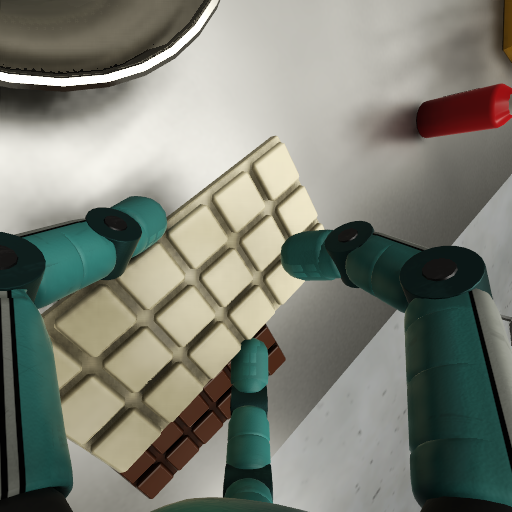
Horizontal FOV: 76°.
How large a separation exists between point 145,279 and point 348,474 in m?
2.35

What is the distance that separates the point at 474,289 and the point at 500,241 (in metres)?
3.32

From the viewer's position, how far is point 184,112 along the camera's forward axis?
0.750 feet

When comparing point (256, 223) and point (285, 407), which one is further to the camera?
point (285, 407)

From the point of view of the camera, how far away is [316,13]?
0.28 m

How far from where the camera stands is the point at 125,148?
0.692 feet

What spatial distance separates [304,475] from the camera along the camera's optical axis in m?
1.74

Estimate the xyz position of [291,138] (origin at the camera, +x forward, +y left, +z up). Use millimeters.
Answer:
(284, -31, 103)

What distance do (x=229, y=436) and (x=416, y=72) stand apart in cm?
41.4

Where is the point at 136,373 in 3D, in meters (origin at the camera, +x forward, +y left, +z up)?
(0.129, 0.048, -0.047)

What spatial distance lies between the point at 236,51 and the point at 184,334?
0.705 feet

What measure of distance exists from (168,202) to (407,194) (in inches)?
11.72

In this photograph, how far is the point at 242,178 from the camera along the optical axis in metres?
0.14

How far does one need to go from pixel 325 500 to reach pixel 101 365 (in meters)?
2.28

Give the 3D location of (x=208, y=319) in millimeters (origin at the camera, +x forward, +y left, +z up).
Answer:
(144, 21, -28)

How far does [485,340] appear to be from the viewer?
0.06m

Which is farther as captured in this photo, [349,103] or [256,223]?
[349,103]

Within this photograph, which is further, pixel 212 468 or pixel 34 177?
pixel 212 468

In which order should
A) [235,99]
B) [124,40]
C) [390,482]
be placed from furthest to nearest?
[390,482] → [235,99] → [124,40]

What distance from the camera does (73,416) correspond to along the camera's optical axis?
0.12 m

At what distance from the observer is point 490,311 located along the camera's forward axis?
0.07 metres

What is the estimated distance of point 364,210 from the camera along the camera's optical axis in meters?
0.35

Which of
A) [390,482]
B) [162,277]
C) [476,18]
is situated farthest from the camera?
[390,482]
